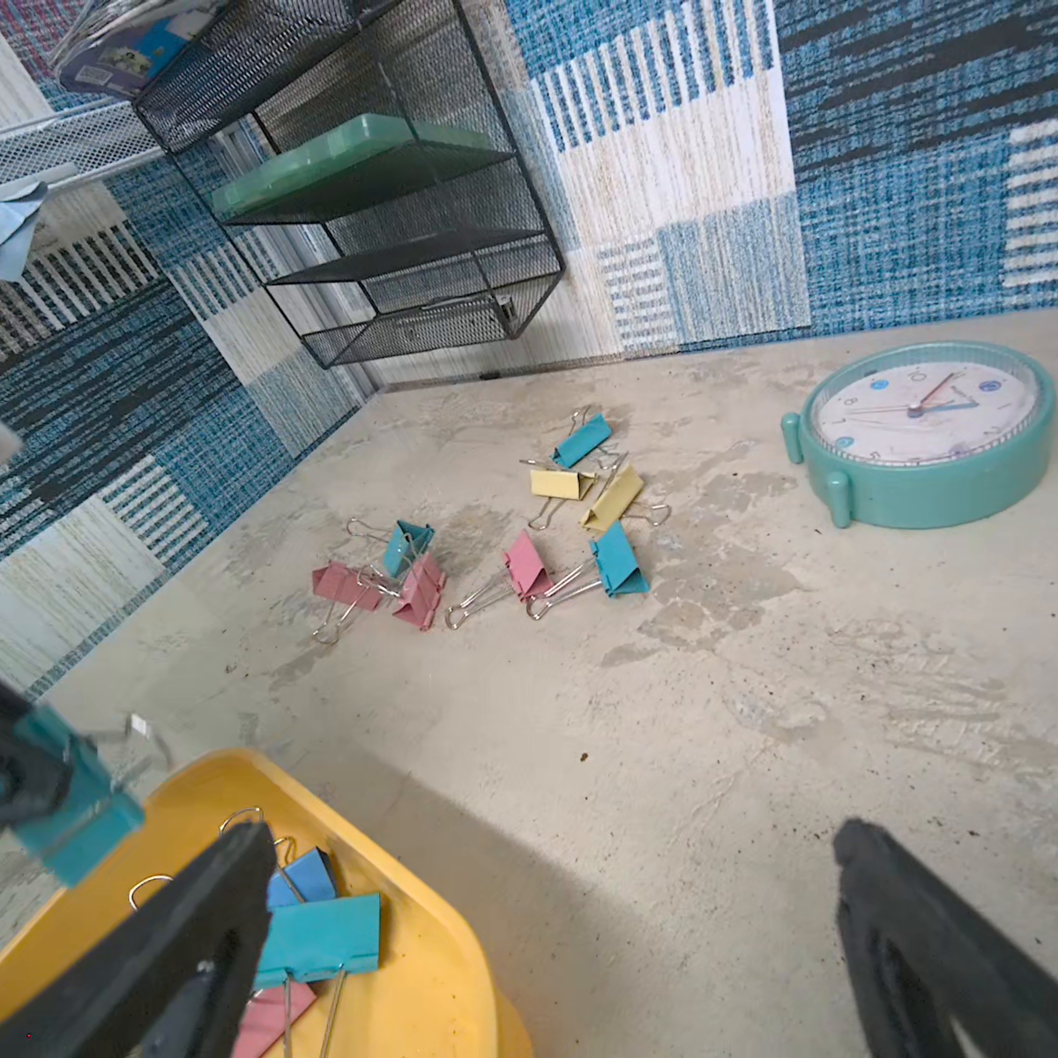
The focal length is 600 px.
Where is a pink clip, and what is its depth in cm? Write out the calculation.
Pixel: (424, 582)
Edges: (411, 622), (433, 557)
Apparent span = sqrt((433 - 411)^2 + (622 - 557)^2) = 69 px
Physical span: about 4.9 cm
Distance = focal length * physical span / apparent span = 600 * 4.9 / 69 = 42.6 cm
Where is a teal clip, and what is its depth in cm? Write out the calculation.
Pixel: (594, 431)
Edges: (556, 462), (607, 422)
Apparent span = sqrt((607 - 556)^2 + (462 - 422)^2) = 65 px
Physical span: about 5.6 cm
Distance = focal length * physical span / apparent span = 600 * 5.6 / 65 = 51.7 cm
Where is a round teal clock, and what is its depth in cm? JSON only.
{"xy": [918, 435], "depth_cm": 33.4}
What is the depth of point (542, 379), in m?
0.687
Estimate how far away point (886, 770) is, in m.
0.246
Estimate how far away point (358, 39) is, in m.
0.589
